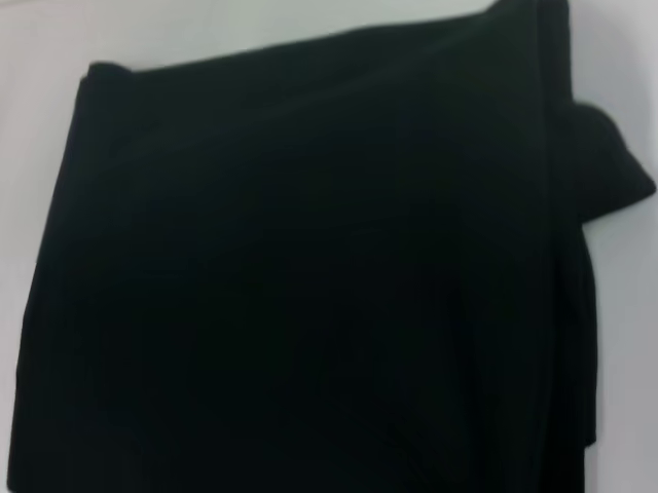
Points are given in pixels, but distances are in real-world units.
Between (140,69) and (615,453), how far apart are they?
0.317 metres

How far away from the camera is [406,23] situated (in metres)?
0.295

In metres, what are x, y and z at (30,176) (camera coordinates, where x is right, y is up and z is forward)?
(-0.187, 0.044, 0.386)

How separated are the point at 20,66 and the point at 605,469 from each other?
1.398 feet

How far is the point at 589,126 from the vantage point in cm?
24.5

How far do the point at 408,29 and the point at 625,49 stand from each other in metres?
0.095

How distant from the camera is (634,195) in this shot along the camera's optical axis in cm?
23.3

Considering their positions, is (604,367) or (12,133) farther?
(12,133)

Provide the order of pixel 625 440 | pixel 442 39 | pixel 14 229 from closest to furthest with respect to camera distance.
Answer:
pixel 625 440, pixel 442 39, pixel 14 229

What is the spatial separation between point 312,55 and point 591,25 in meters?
0.128

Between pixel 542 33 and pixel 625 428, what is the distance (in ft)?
0.528

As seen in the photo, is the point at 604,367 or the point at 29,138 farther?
the point at 29,138

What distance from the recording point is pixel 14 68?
43.2 cm

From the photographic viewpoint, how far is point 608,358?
0.223m

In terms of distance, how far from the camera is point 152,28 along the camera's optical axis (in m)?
0.382

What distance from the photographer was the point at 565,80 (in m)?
0.255

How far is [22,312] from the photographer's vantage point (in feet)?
1.137

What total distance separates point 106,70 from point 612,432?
1.041ft

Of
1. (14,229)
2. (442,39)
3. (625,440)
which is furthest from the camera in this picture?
(14,229)

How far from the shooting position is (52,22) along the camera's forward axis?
43.0 cm

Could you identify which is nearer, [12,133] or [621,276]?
[621,276]

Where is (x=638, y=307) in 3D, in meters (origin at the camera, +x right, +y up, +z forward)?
(0.108, -0.021, 0.224)

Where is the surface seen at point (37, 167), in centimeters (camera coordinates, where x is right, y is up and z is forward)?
(-18.2, 4.9, 38.4)
